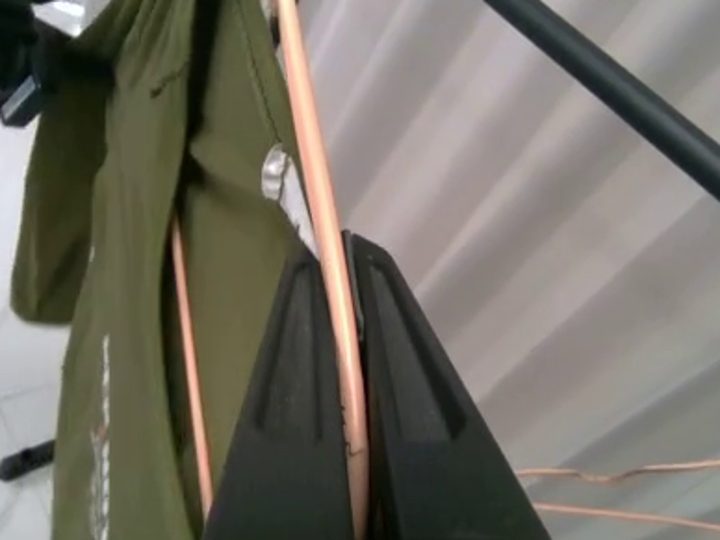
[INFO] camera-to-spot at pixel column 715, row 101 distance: 1004 mm.
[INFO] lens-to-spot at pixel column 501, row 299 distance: 1330 mm.
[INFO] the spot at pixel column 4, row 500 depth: 1059 mm.
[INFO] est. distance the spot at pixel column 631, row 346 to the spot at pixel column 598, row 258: 170 mm.
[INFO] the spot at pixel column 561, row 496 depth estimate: 1316 mm.
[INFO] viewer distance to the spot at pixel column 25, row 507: 1068 mm.
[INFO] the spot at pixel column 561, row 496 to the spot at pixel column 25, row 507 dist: 1076 mm.
